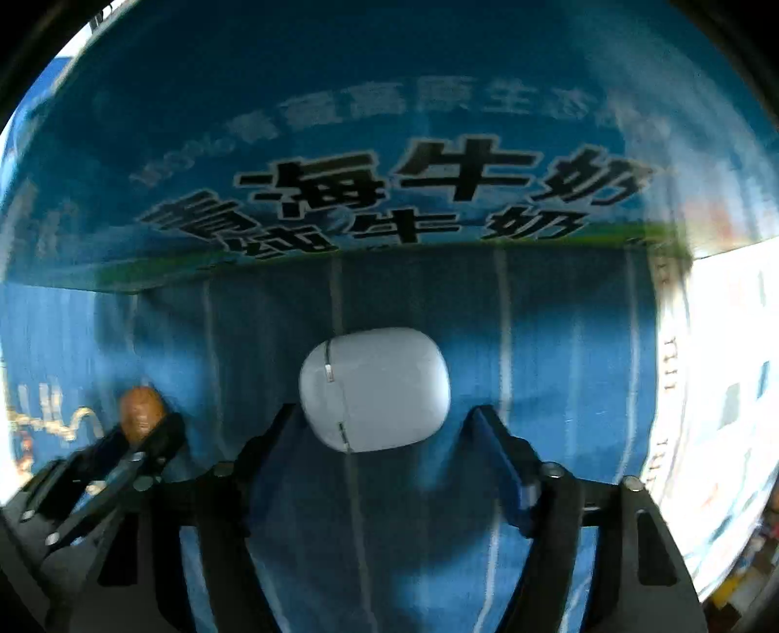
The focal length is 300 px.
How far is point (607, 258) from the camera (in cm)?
10.8
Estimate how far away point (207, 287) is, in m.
0.129
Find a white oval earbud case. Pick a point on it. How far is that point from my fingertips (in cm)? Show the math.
Where the fingertips would meet: pixel (390, 412), depth ≈ 12.9 cm
White oval earbud case: pixel (374, 388), depth ≈ 10.2 cm
Ahead = object depth − fingertip depth = 10.2 − 12.9 = -2.7 cm
Right of the fingertips ≈ -0.6 cm
Down from the fingertips ≈ -1.6 cm
Distance = √(ahead² + right² + down²) = √((-2.7)² + (-0.6)² + (-1.6)²) = 3.2 cm
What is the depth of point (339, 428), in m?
0.103
